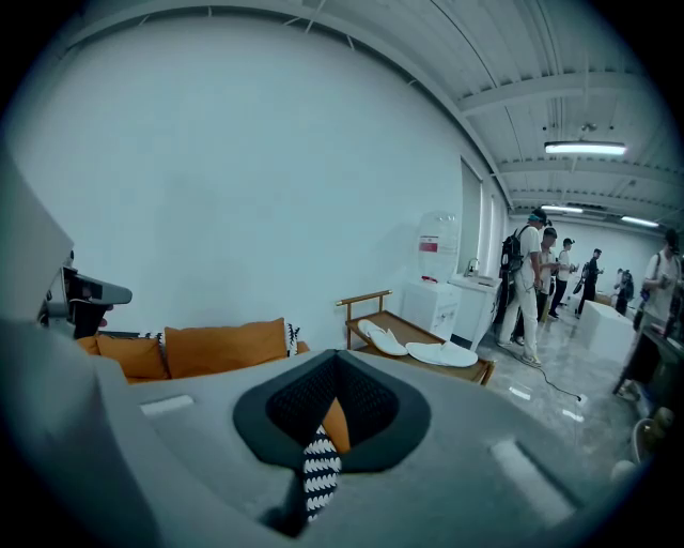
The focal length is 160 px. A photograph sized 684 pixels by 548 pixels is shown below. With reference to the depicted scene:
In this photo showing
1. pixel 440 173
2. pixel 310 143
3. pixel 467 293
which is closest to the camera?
pixel 310 143

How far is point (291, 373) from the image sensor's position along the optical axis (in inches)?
2.91

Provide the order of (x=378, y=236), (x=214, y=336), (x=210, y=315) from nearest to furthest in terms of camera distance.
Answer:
(x=214, y=336)
(x=210, y=315)
(x=378, y=236)

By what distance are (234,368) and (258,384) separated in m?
0.656

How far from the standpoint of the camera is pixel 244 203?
2.022 ft

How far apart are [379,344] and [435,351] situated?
0.223 metres

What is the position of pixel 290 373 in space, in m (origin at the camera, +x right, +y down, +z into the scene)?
(-0.026, 0.053, 0.073)

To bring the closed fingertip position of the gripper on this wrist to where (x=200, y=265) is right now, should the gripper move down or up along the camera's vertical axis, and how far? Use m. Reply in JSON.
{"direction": "up", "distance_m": 0.069}

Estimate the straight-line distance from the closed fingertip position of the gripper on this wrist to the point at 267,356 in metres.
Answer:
0.624

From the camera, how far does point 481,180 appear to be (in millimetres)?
2103

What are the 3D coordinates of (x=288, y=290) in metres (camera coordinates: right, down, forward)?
(-0.262, 0.102, 0.777)

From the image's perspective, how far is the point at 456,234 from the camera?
91.7cm

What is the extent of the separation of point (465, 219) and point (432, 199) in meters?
0.928

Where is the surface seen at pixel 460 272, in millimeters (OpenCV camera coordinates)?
(1540, 33, 1827)

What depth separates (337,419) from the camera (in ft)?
1.333

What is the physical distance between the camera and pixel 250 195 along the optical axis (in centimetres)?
62.3

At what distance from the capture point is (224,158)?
53.2 centimetres

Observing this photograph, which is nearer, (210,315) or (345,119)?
(210,315)

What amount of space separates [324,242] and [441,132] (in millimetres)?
1806

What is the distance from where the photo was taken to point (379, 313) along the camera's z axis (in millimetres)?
972

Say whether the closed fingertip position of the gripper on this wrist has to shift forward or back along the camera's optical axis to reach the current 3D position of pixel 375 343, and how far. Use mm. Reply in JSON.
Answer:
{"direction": "forward", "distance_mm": 537}

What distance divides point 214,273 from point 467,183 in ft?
9.197

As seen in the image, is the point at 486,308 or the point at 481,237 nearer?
the point at 486,308

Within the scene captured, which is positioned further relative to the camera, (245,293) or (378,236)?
(378,236)

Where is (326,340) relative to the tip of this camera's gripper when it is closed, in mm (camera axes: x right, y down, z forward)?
(-81, 376, 826)

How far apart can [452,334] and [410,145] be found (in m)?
2.031

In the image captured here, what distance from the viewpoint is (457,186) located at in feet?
4.819
